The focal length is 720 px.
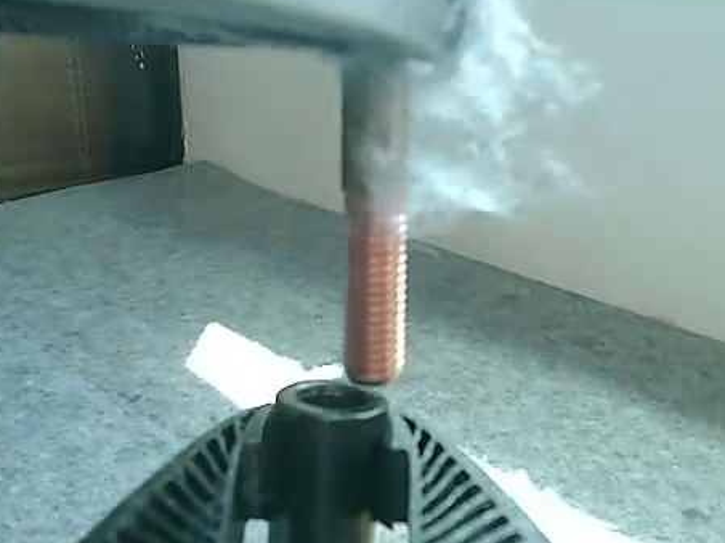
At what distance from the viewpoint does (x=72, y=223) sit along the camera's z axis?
0.60 meters

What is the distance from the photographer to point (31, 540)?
0.941ft

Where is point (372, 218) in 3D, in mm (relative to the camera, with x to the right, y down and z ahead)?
(1, -7, 99)

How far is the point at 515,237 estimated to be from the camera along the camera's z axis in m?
0.54

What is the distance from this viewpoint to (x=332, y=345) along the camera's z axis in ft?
1.43

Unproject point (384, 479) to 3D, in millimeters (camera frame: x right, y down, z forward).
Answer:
(3, 34, 115)

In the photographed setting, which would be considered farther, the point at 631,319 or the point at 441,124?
the point at 631,319

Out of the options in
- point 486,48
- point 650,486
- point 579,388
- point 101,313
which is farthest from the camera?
point 101,313

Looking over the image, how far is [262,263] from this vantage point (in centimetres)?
54.2

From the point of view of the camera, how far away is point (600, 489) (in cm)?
32.5

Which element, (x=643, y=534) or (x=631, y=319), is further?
(x=631, y=319)

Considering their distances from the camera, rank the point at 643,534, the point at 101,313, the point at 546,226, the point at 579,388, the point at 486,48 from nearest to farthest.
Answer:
the point at 486,48 → the point at 643,534 → the point at 579,388 → the point at 101,313 → the point at 546,226

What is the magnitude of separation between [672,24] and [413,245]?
0.25 m

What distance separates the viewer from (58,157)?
686mm

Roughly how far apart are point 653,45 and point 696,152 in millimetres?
69

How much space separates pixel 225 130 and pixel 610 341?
44.4 centimetres

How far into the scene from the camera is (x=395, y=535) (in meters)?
0.29

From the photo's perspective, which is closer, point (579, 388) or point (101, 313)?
point (579, 388)

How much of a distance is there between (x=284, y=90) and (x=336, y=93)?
0.06m

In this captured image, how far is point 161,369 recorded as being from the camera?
404 millimetres

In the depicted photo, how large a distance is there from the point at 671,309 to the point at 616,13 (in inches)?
7.51

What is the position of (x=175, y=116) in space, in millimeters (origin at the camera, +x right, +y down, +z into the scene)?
(-195, -162, 760)

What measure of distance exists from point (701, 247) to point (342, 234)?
0.27 m
